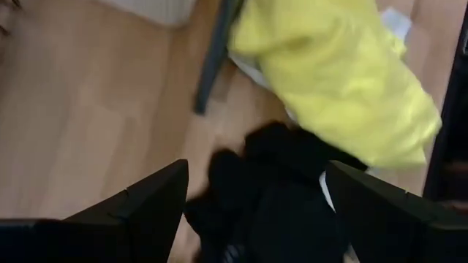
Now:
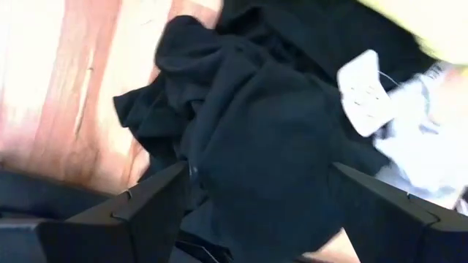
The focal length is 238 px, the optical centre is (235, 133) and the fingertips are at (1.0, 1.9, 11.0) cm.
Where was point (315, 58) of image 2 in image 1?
[305, 174]
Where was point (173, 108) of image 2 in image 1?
[223, 212]
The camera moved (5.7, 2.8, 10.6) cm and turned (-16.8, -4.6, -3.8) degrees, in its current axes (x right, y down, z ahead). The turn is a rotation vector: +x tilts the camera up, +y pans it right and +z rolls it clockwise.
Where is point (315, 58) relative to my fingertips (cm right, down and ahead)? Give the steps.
Match in image 1: (305, 174)
Lens distortion: small
Corrected for the turn = (305, 174) rotated by (16.8, 4.6, 3.8) degrees = (325, 109)
Disparity in y = 109 - 58 = 51 px
Pixels from centre = 109 - 133 = -24 px
Depth = (focal length * move down - pixels from centre * move ahead) / disparity = (238 * 2.8 - (-24) * 10.6) / 51 = (666.4 - (-254.4)) / 51 = 920.8 / 51 = 18.1 cm
Right of the camera = (x - centre x) * depth / focal length = (315 - 235) * 18.1 / 238 = 6.1 cm
Down from the camera = (y - centre y) * depth / focal length = (58 - 133) * 18.1 / 238 = -5.7 cm
Offset = (right, down, depth) - fingertips = (6.1, -5.7, 18.1) - (1.0, 1.9, 11.0) = (5.1, -7.6, 7.1) cm
If I closed now, would that point be between the fingertips? no
